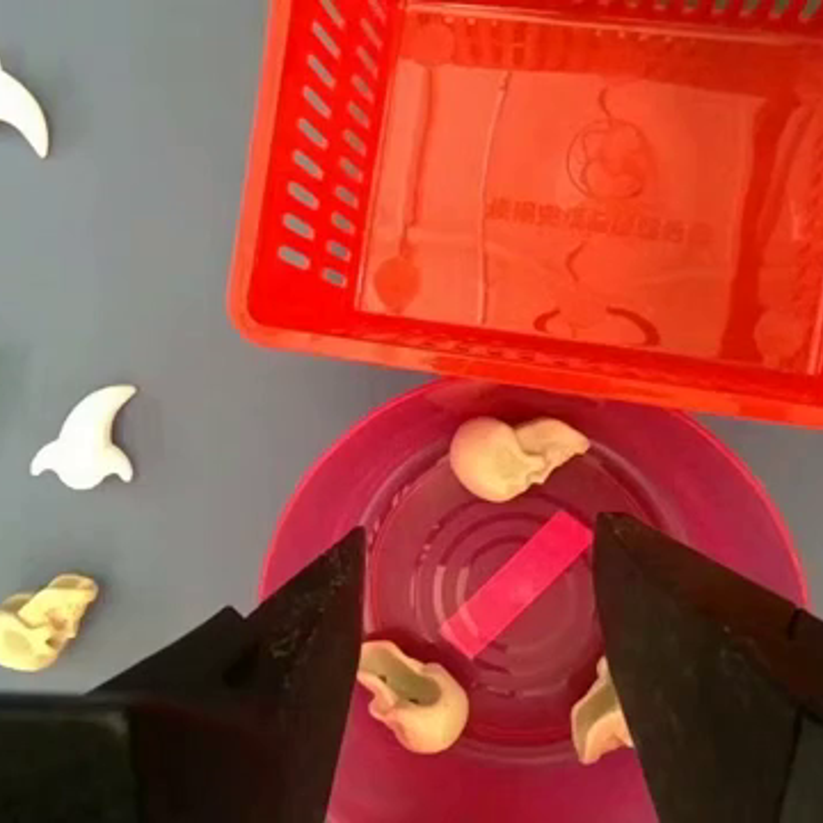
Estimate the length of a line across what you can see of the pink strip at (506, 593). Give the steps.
Physical span ~ 4.8 cm
Opposite edges: (454, 645), (580, 522)
Span in the image = sqrt((580 - 454)**2 + (645 - 522)**2) = 176 px
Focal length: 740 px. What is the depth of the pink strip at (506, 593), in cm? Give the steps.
Distance = focal length * physical span / span in the image = 740 * 4.8 / 176 = 20.2 cm
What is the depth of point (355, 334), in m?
0.157
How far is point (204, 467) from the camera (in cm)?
21.3
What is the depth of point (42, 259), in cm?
21.7
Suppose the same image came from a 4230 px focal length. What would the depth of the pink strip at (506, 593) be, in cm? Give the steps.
Distance = focal length * physical span / span in the image = 4230 * 4.8 / 176 = 115.4 cm
